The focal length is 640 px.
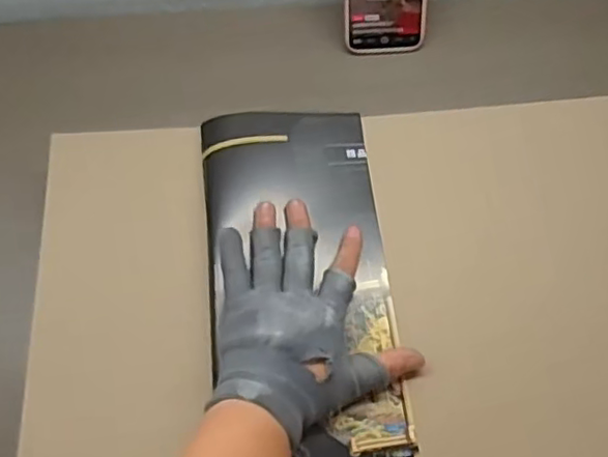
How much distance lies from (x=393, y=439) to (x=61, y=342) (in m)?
0.249

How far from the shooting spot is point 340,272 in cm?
47.8

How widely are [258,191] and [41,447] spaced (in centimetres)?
23.6

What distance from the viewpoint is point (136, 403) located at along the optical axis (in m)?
0.493

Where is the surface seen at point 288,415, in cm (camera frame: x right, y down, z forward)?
(-0.9, 11.6, 40.7)

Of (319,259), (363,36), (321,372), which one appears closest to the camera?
(321,372)

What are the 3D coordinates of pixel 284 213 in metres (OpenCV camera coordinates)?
(-0.015, -0.012, 0.517)

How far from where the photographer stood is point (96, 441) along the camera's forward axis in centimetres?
47.7

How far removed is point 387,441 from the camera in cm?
45.6

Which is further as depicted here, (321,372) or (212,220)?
(212,220)

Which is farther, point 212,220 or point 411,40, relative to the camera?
point 411,40

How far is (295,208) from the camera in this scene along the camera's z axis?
0.509 metres

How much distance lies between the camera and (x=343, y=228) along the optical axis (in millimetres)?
520

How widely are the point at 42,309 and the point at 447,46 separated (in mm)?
499

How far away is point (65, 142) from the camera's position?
0.546 m

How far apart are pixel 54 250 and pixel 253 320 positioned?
17.0cm

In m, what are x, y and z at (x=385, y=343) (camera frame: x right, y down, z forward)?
(0.063, 0.087, 0.484)

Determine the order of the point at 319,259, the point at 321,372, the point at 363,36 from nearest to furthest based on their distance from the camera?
1. the point at 321,372
2. the point at 319,259
3. the point at 363,36

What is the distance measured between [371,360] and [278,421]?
0.087m

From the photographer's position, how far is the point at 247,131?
548 mm

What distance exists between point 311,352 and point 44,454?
0.195m

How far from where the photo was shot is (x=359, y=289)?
499 millimetres
